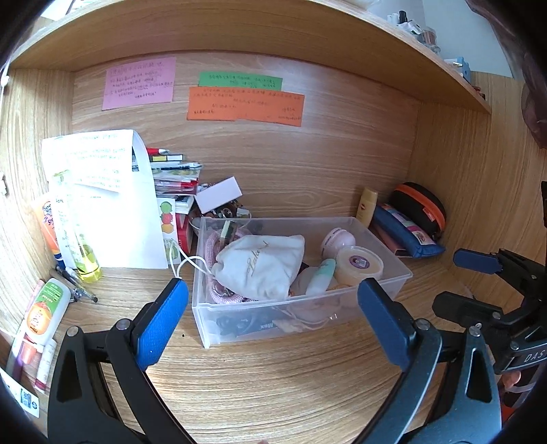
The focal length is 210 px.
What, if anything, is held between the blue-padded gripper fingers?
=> The gripper fingers are open and aren't holding anything.
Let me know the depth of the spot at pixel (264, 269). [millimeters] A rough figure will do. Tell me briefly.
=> The spot at pixel (264, 269) sits about 195 mm away.
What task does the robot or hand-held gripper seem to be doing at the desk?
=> Tidying or sorting desk items
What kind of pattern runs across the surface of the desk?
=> The desk has a light wood-grain pattern of wavy lines.
